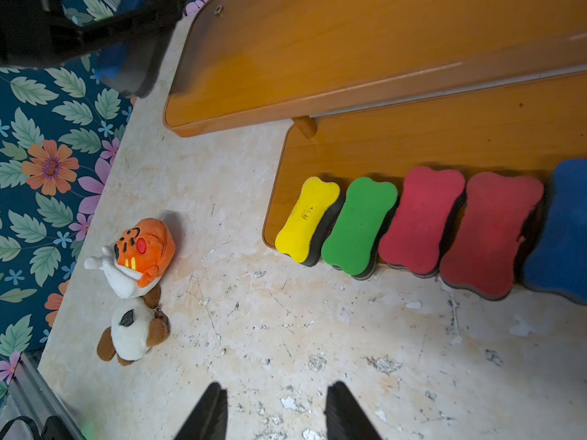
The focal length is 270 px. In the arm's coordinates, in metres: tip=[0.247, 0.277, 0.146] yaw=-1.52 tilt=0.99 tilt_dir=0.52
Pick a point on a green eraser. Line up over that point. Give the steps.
Green eraser: at (349, 251)
Spot straight below the gripper: (375, 376)
Offset right in the image ~ 0.000 m
Offset up in the image ~ 0.082 m
Image right, in the arm's axes = (cos(yaw), sin(yaw)) = (cos(-1.52), sin(-1.52)) = (0.051, -0.999)
Image up, in the arm's axes = (-sin(yaw), cos(yaw)) = (0.999, 0.051)
Move = offset right * image right + offset up * image up = 0.000 * (0.051, -0.999) + 0.082 * (0.999, 0.051) = (0.082, 0.004) m
Goal = tip + move = (0.247, 0.277) + (0.082, 0.004) = (0.329, 0.281) m
Length of the move = sqrt(0.082**2 + 0.004**2) = 0.082 m
Lined up to begin with (within 0.02 m)? 0.082 >= 0.02, so no
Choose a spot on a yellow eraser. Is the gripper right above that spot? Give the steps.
Yellow eraser: at (308, 222)
Spot straight below the gripper: (375, 376)
Offset right in the image ~ -0.030 m
Offset up in the image ~ 0.112 m
Image right, in the arm's axes = (cos(yaw), sin(yaw)) = (cos(-1.52), sin(-1.52)) = (0.051, -0.999)
Image up, in the arm's axes = (-sin(yaw), cos(yaw)) = (0.999, 0.051)
Move = offset right * image right + offset up * image up = -0.030 * (0.051, -0.999) + 0.112 * (0.999, 0.051) = (0.110, 0.036) m
Goal = tip + move = (0.247, 0.277) + (0.110, 0.036) = (0.357, 0.313) m
Length of the move = sqrt(0.110**2 + 0.036**2) = 0.116 m
Lined up (within 0.02 m)? 0.116 >= 0.02, so no
